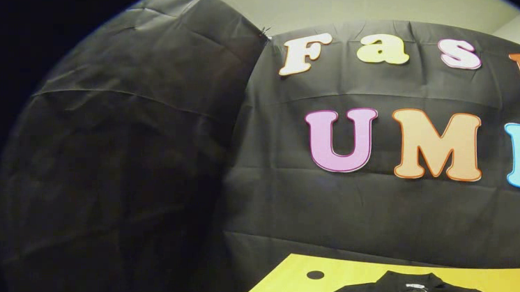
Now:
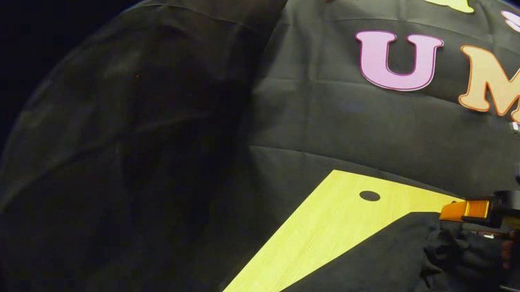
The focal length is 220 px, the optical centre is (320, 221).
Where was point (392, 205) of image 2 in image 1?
[333, 281]
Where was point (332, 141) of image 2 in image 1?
[292, 225]
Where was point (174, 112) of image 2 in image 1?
[157, 206]
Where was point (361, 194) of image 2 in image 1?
[308, 274]
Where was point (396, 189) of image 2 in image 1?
[341, 266]
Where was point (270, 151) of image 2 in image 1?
[242, 237]
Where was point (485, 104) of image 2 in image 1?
[419, 170]
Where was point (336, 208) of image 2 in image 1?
[284, 287]
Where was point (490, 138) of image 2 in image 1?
[428, 201]
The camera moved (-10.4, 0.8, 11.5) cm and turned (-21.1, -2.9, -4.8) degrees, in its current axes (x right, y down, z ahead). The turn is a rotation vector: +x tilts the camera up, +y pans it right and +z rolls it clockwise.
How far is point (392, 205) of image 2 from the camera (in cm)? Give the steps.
Same point in image 1: (333, 281)
Lens distortion: too large to triangulate
Estimated depth ~ 48.0 cm
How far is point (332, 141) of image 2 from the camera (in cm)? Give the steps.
Same point in image 1: (292, 225)
Lens distortion: too large to triangulate
Estimated depth ~ 76.1 cm
